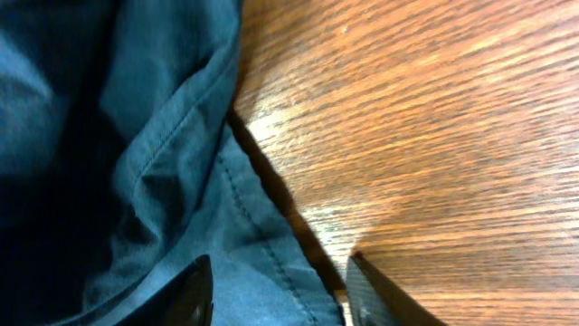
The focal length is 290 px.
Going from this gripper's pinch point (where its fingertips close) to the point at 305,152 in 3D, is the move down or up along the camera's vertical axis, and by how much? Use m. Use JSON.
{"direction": "up", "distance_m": 0.038}

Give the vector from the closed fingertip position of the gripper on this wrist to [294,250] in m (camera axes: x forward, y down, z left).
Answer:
(0.010, -0.003, -0.003)

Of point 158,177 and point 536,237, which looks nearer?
point 536,237

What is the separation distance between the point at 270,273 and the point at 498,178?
3.17 inches

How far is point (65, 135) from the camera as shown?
0.117 metres

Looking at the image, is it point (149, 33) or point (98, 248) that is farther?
point (98, 248)

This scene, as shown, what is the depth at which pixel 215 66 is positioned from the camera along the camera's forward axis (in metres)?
0.091

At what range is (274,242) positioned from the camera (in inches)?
4.20

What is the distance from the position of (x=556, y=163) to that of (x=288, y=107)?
66mm

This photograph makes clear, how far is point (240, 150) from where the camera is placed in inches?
3.93

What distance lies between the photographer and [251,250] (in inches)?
4.34

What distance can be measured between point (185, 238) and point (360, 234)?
7.1 centimetres

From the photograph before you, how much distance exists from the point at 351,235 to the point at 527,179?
48mm

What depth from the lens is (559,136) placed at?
0.065 metres

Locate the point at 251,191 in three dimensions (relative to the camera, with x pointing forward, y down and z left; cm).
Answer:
(10.3, 1.0, 1.2)

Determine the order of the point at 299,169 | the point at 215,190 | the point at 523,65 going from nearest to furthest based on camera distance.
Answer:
the point at 523,65 < the point at 299,169 < the point at 215,190

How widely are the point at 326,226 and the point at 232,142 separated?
42 mm

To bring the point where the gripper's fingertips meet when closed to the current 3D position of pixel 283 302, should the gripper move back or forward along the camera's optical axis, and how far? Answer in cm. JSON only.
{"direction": "forward", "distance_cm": 2.0}

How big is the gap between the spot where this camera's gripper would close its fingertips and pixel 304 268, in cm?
1.3

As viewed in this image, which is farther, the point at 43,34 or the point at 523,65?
the point at 43,34

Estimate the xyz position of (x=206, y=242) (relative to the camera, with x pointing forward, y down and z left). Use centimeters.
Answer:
(11.6, 3.2, 3.2)

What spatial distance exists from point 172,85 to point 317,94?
5.3 cm

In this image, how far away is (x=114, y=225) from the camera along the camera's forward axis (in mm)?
125

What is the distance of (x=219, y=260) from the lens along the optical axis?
0.380ft

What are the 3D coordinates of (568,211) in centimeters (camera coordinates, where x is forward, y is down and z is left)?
(6.9, 1.2, -6.7)

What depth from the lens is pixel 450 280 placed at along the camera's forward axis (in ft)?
0.282

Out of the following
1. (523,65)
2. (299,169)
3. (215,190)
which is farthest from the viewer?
(215,190)
